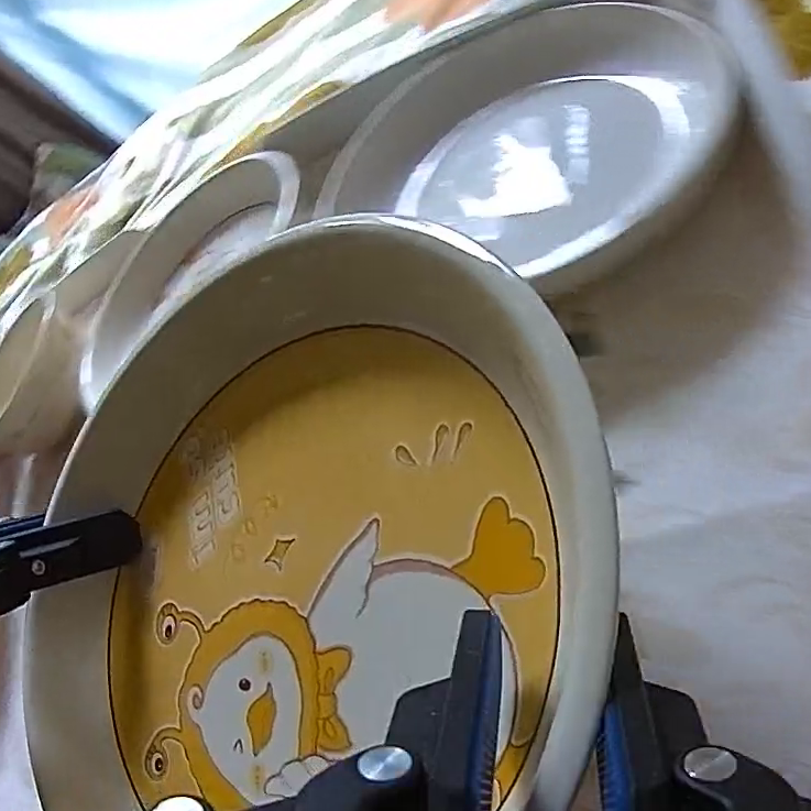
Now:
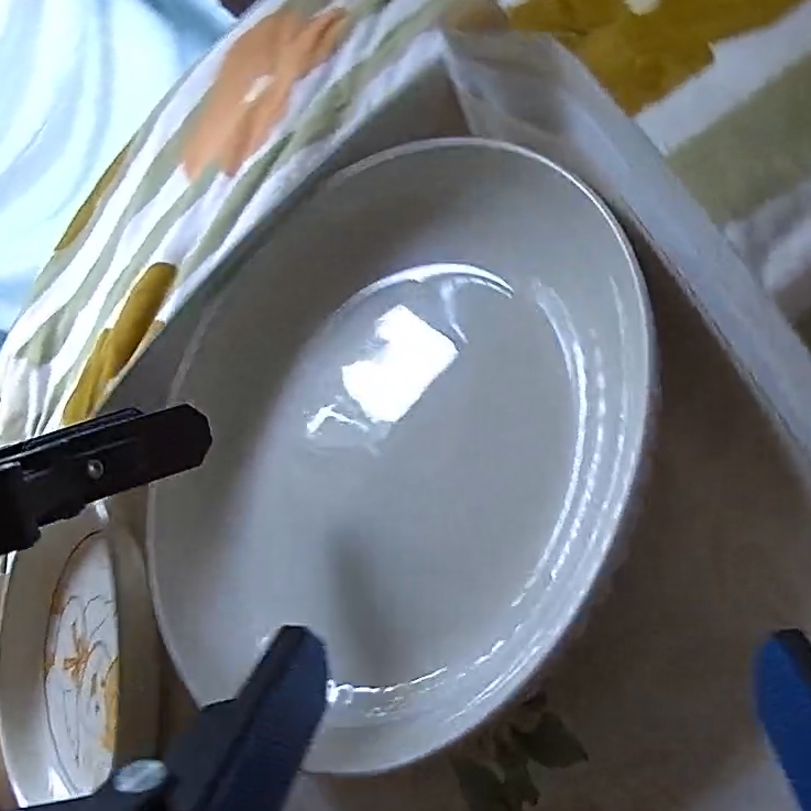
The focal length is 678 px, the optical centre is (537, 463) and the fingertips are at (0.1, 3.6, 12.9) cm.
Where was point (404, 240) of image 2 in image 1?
[579, 61]
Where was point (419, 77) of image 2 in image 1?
out of view
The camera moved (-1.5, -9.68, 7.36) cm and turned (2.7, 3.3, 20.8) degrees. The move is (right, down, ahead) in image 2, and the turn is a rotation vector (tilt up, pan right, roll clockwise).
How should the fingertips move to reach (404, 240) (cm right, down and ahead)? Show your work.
In image 1: (579, 61)
Lens distortion: too large to triangulate
Depth by eye ≈ 19.3 cm
Right of the camera ≈ -4.0 cm
Down from the camera ≈ -6.7 cm
Offset = (right, down, depth) − fingertips = (-4.0, -6.7, 19.3) − (0.1, 3.6, 12.9) = (-4.1, -10.3, 6.4) cm
Would the fingertips close on that exact spot? no
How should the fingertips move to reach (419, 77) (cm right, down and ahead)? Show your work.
In image 1: out of view, so can't triangulate
Depth by eye ≈ 18.4 cm
Right of the camera ≈ -3.7 cm
Down from the camera ≈ -12.0 cm
Offset = (right, down, depth) − fingertips = (-3.7, -12.0, 18.4) − (0.1, 3.6, 12.9) = (-3.8, -15.6, 5.5) cm
Would the fingertips close on that exact spot? no
